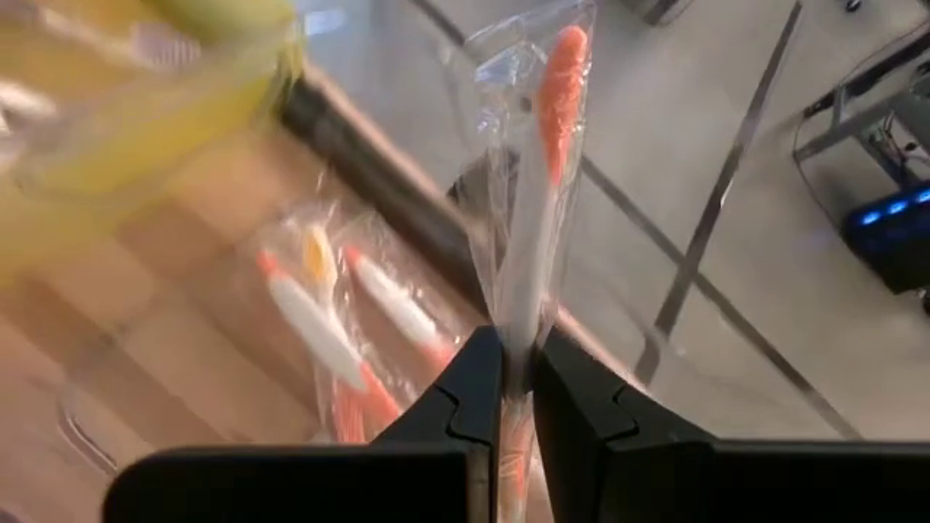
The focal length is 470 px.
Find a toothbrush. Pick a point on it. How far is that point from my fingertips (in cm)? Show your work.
Where the fingertips would meet: at (520, 341), depth ≈ 10.9 cm
Toothbrush: at (324, 336), depth ≈ 19.3 cm
Forward = object depth − fingertip depth = 19.3 − 10.9 = 8.4 cm
Right of the fingertips ≈ -7.2 cm
Down from the fingertips ≈ 1.2 cm
Total distance = √(forward² + right² + down²) = √(8.4² + (-7.2)² + 1.2²) = 11.1 cm
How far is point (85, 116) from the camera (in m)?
0.194
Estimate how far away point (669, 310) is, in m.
1.647
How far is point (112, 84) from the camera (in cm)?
20.5
